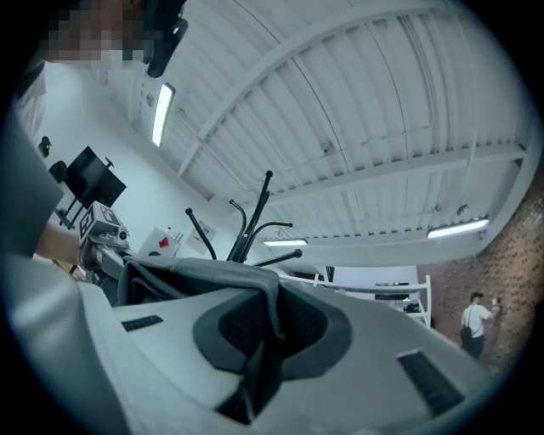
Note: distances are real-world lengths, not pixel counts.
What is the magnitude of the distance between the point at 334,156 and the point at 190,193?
291.9cm

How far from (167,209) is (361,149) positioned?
337.9 cm

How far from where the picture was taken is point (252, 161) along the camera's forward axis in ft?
6.014

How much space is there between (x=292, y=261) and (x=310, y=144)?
3371 mm

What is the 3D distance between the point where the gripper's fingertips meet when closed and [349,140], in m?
1.564

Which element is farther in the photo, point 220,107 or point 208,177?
point 208,177

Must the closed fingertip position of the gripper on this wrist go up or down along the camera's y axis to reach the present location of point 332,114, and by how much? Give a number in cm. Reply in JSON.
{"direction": "up", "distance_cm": 103.6}

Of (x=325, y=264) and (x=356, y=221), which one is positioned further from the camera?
(x=325, y=264)

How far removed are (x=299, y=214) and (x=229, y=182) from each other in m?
1.528

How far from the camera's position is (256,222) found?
0.434 m

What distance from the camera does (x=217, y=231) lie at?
285.7 centimetres

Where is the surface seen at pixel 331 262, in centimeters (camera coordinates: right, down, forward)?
(143.9, 116.8, 290.4)

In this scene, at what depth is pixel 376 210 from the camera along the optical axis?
1704 millimetres

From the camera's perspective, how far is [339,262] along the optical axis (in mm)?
2794

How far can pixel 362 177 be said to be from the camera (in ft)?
4.180

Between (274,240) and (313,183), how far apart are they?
1597 millimetres

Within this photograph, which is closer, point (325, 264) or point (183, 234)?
point (183, 234)

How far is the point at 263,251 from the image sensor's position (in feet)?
12.799

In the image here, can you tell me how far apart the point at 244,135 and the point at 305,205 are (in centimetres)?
146.1

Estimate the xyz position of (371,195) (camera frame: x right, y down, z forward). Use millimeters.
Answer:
(1380, -269, 1555)

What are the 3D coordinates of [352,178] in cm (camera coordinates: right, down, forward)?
(93.9, -42.9, 136.3)

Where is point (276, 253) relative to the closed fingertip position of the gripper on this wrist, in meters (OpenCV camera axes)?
(0.111, 1.226, 4.015)

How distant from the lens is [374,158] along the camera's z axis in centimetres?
116.5

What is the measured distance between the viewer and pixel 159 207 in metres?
2.090

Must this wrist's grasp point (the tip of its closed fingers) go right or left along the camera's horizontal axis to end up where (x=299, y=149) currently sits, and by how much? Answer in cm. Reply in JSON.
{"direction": "right", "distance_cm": 32.4}

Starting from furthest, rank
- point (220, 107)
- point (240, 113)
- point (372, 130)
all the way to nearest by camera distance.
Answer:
point (240, 113)
point (220, 107)
point (372, 130)

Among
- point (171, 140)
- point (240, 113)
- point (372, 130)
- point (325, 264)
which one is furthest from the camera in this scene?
point (325, 264)
